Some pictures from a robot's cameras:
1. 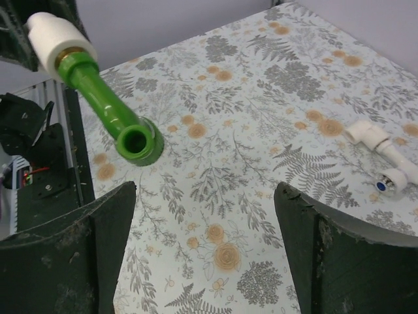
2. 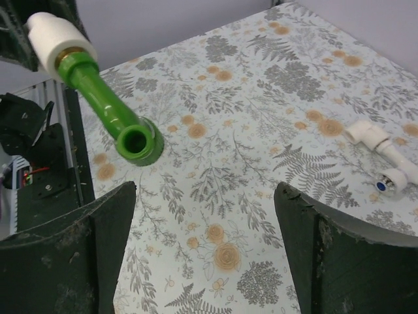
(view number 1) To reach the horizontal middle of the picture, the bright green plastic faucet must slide right.
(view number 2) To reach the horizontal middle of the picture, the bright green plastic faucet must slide right.
